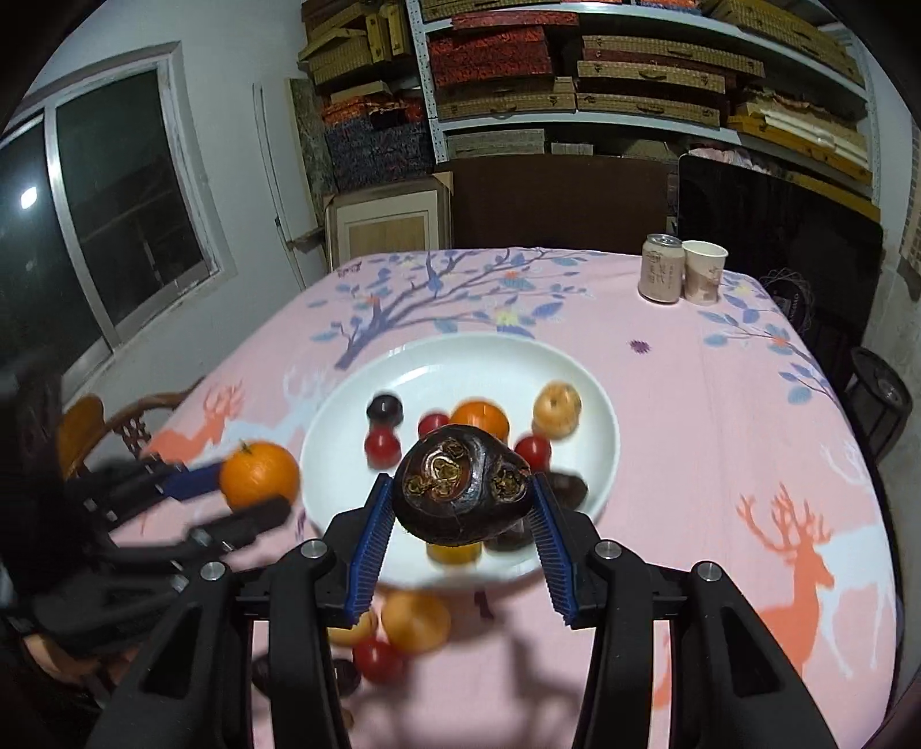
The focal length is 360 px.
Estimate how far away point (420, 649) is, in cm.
16.6
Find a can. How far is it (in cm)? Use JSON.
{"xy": [663, 253], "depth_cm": 39.9}
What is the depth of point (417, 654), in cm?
17.6
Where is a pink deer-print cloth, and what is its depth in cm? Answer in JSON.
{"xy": [743, 469], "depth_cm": 22.8}
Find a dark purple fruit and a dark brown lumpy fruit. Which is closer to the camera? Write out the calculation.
Dark purple fruit: at (385, 409), depth ~ 30.7 cm
Dark brown lumpy fruit: at (461, 487), depth ~ 10.8 cm
Compare the depths: 10.8 < 30.7
Answer: dark brown lumpy fruit
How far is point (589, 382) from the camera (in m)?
0.289
